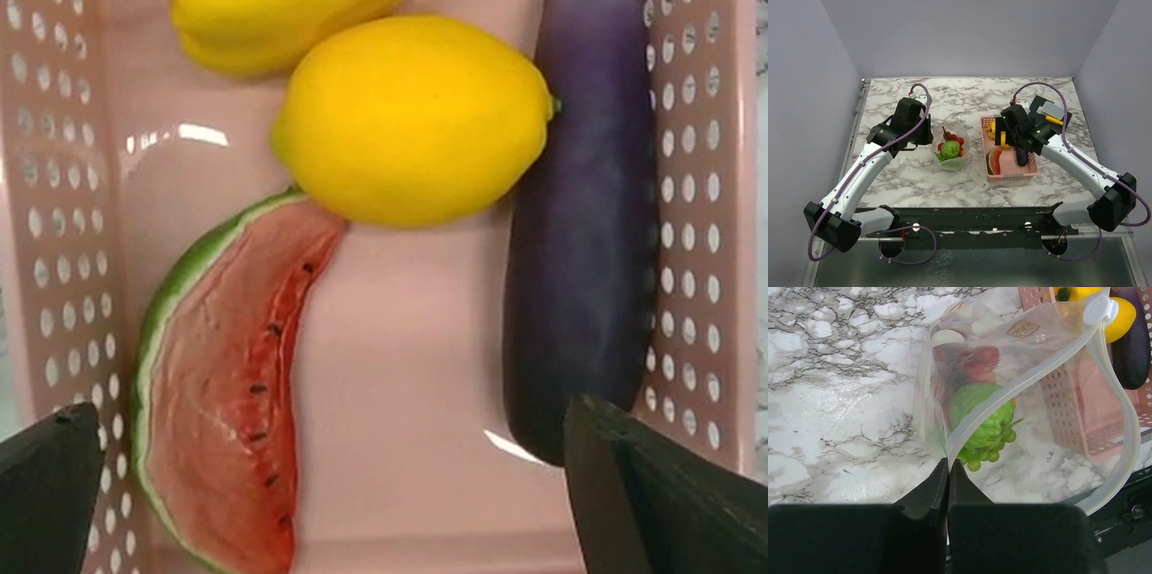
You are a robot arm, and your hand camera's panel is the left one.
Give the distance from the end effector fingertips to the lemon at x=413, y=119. 4.8 in
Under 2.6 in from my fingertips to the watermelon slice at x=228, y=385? no
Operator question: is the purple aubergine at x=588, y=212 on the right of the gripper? yes
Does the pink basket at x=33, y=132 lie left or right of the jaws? left
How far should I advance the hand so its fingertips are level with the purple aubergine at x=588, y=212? 4.4 in
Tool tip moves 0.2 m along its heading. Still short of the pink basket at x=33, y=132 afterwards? no
